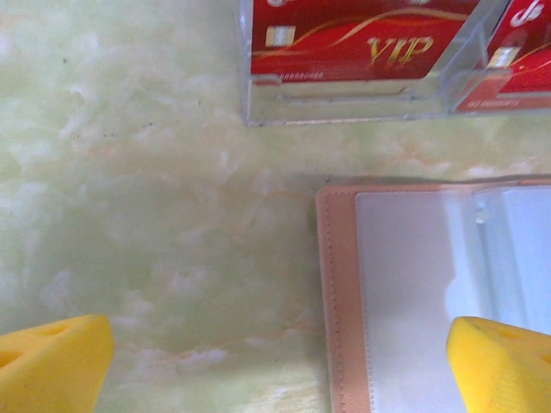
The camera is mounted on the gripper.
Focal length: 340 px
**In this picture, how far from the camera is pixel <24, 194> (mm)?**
About 137 mm from the camera.

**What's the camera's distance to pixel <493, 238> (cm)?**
About 15.0 cm from the camera.

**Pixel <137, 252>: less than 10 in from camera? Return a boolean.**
True

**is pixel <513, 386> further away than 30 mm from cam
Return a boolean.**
True

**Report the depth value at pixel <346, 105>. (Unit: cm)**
The camera is 16.1 cm from pixel <346, 105>.

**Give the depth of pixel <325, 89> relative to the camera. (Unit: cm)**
It's 16.1 cm away.

